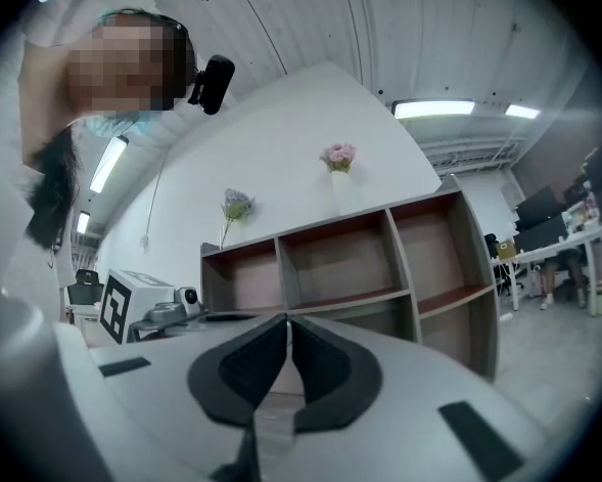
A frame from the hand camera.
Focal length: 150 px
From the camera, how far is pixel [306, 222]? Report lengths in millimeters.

587mm

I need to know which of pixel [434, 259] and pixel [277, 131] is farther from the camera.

pixel [277, 131]

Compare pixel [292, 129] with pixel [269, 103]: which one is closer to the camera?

pixel [292, 129]

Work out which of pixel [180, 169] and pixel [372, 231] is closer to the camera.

pixel [372, 231]

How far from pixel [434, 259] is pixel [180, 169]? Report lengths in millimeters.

1733mm

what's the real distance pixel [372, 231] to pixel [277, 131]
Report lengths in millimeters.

757mm

